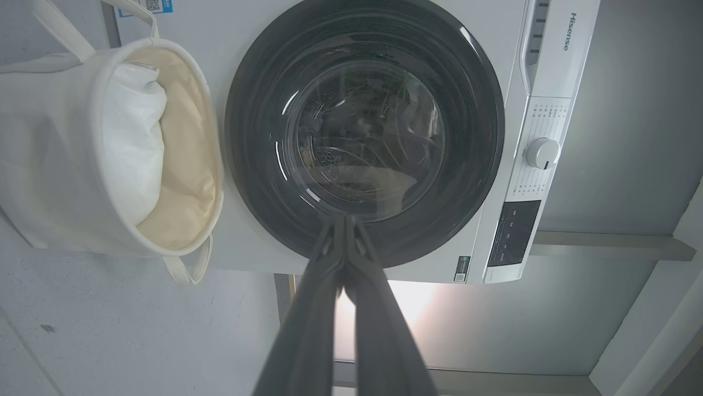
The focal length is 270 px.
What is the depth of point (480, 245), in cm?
53.8
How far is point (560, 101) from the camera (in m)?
0.423
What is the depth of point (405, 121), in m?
0.489
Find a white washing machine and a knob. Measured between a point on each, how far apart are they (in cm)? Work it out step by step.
White washing machine: at (428, 127), depth ≈ 47.3 cm
Knob: at (545, 149), depth ≈ 44.2 cm
Offset across the image ≈ 19.2 cm
Depth offset = 47.3 − 44.2 = 3.1 cm
Straight-line distance = √(offset across the image² + depth offset²) = √(19.2² + 3.1²) = 19.4 cm
